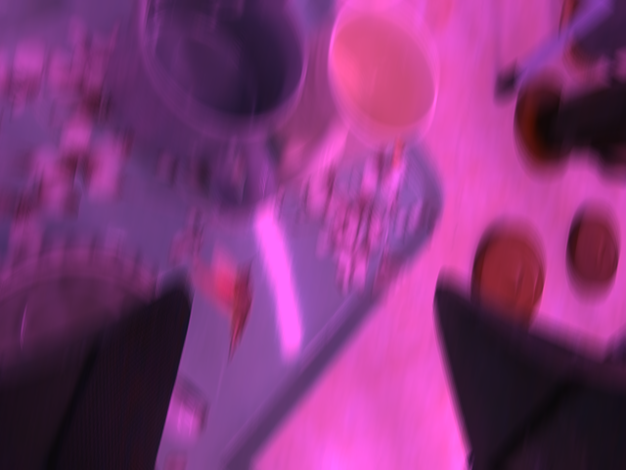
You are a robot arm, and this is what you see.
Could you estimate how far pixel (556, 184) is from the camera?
51.7 centimeters
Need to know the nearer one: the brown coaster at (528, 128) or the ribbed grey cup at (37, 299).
The ribbed grey cup
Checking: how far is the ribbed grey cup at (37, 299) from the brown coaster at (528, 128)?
49.0 centimeters
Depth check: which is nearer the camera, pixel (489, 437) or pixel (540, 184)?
Pixel (489, 437)
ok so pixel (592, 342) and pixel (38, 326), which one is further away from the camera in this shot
Pixel (592, 342)
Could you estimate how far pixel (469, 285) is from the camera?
43.5 centimeters
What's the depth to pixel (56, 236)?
24.5 centimeters
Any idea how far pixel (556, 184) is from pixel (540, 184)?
3.2 centimeters
